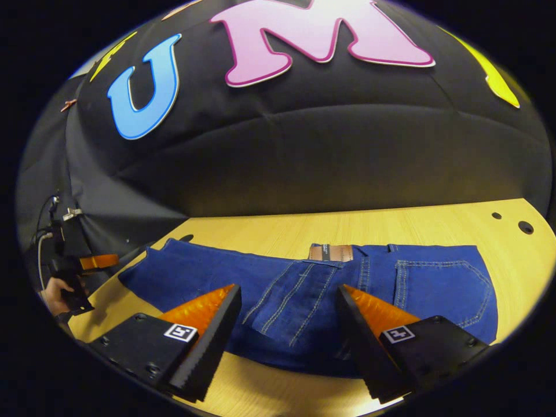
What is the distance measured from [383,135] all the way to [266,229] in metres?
0.310

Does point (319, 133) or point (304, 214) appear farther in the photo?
point (304, 214)

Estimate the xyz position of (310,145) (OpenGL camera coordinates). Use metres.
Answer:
(0.055, 0.125, -0.302)

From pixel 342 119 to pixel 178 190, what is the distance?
495mm

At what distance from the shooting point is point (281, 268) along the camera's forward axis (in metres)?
0.247

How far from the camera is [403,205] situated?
31.7 centimetres

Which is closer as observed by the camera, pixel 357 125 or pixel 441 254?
pixel 441 254

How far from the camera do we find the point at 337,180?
33.3 centimetres

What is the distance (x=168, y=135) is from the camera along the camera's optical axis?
372mm

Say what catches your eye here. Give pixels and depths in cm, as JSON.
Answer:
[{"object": "jeans", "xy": [309, 290], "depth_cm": 19.5}, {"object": "wooden table", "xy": [414, 223], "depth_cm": 27.3}]

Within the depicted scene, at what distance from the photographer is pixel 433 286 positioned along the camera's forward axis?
13.6 centimetres

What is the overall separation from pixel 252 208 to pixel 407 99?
1.398ft

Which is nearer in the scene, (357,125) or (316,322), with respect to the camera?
(316,322)

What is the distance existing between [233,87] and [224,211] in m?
0.364

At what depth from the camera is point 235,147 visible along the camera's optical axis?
351mm

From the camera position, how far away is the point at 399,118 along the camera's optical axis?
0.706ft

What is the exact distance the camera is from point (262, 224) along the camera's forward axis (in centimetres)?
42.1

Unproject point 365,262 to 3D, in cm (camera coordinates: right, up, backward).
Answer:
(11.5, -8.1, -21.5)
